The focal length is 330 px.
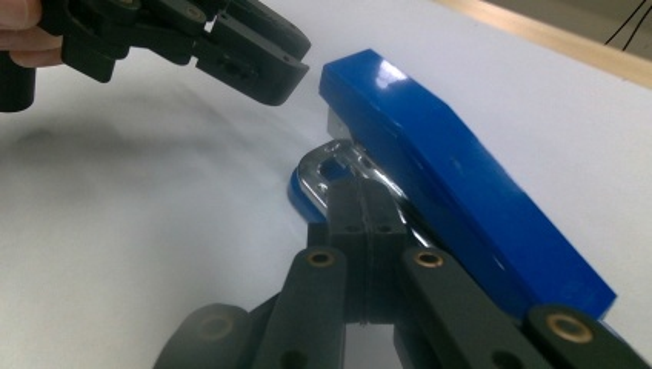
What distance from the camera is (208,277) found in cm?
12.7

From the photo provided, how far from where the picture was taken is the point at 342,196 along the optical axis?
8.8 cm

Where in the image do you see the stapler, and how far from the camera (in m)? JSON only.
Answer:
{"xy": [452, 168], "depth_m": 0.097}

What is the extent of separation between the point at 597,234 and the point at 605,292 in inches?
2.80

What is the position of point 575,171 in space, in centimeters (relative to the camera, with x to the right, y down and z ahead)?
(12.6, -0.7, 16.6)

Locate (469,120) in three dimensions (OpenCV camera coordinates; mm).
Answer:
(83, -37, 191)

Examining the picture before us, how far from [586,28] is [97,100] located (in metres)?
1.337

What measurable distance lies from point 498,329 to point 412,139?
0.063m

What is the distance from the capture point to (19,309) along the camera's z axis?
118 millimetres

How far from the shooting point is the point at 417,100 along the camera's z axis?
0.107 metres

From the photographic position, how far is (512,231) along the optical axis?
0.091 meters

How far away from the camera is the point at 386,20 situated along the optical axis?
274 mm

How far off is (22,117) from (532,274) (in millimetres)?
253

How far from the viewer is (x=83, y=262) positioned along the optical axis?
130 millimetres

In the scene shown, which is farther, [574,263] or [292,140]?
[292,140]

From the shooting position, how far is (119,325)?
11.5 centimetres

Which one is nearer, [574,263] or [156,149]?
[574,263]

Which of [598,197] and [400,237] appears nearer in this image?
[400,237]
